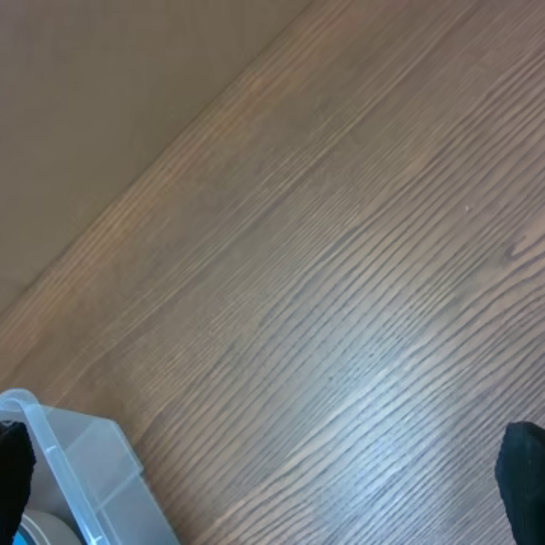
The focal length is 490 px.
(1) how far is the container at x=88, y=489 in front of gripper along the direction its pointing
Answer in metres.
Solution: 0.205 m.
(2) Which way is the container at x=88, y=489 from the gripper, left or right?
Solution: Left.
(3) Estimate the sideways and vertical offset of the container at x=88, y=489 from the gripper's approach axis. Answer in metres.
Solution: 0.134 m left / 0.245 m down.
